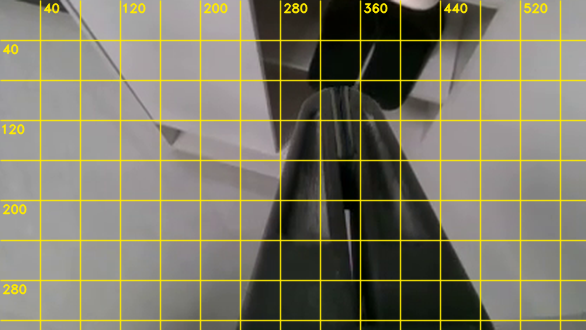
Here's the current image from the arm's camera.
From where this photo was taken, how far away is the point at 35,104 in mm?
1135
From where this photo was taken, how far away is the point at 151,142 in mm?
1077
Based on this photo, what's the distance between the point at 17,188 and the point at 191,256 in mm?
448
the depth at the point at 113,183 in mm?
1046
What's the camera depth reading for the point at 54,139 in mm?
1098
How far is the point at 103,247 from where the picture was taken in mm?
997
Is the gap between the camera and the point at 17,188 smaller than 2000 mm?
Yes
